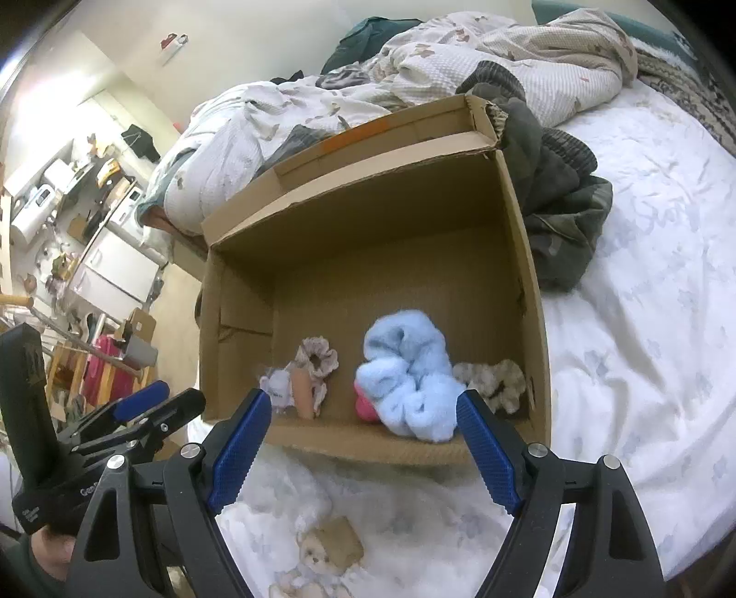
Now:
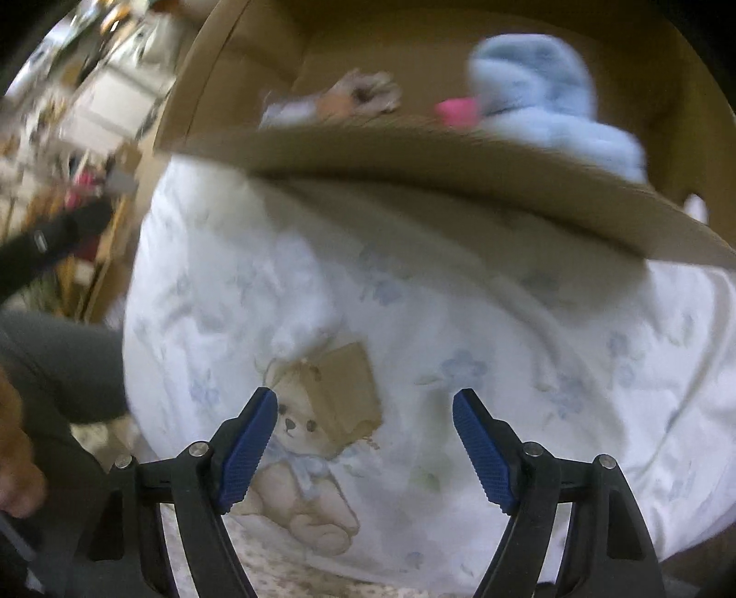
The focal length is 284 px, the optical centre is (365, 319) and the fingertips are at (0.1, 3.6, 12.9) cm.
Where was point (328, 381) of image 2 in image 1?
[330, 535]
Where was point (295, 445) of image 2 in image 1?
[319, 570]
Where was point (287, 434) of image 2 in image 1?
[314, 565]
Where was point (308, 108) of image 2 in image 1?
[285, 380]
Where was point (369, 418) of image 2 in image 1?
[355, 552]
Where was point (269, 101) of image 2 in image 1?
[260, 375]
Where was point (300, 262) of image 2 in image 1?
[304, 479]
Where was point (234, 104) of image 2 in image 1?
[238, 375]
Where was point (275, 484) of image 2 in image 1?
[312, 593]
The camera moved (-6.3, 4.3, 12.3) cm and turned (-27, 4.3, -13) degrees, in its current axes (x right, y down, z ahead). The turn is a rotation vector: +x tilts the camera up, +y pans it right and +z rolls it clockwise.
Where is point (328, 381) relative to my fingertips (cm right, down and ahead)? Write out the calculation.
Same point in image 1: (330, 535)
Lens distortion: too large to triangulate
Depth ≈ 14.8 cm
Right of the camera = (x − centre x) × depth / focal length = (328 − 365) × 14.8 / 284 = -1.9 cm
Down from the camera = (y − centre y) × depth / focal length = (381 − 319) × 14.8 / 284 = 3.2 cm
From the fingertips = (right, down, depth) − fingertips = (-1.9, 3.2, 14.8) − (0.1, 3.6, 12.9) = (-2.0, -0.4, 1.9) cm
If I closed now, would that point be between the fingertips? no
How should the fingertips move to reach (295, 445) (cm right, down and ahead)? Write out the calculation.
Same point in image 1: (319, 570)
Lens distortion: too large to triangulate
Depth ≈ 14.8 cm
Right of the camera ≈ -4.0 cm
Down from the camera ≈ 7.3 cm
From the fingertips = (right, down, depth) − fingertips = (-4.0, 7.3, 14.8) − (0.1, 3.6, 12.9) = (-4.1, 3.7, 1.9) cm
If I closed now, would that point be between the fingertips? no
